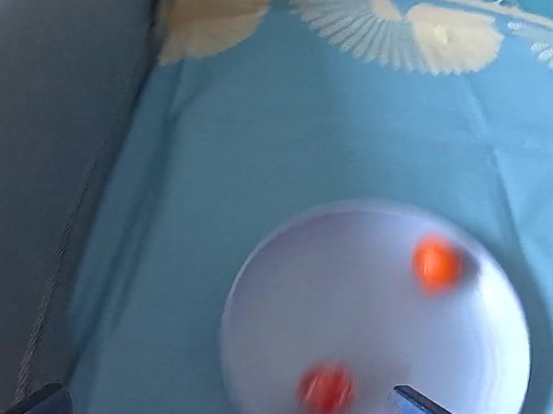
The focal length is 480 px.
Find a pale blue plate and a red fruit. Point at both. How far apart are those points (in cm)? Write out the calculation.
Pale blue plate: at (493, 359), depth ~ 27.0 cm
Red fruit: at (326, 388), depth ~ 25.3 cm
Offset across the image ~ 11.4 cm
Depth offset = 27.0 - 25.3 = 1.7 cm
Straight-line distance = sqrt(offset across the image**2 + depth offset**2) = sqrt(11.4**2 + 1.7**2) = 11.5 cm
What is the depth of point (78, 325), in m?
0.295
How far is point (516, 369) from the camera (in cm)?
25.8
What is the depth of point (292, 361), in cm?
27.8
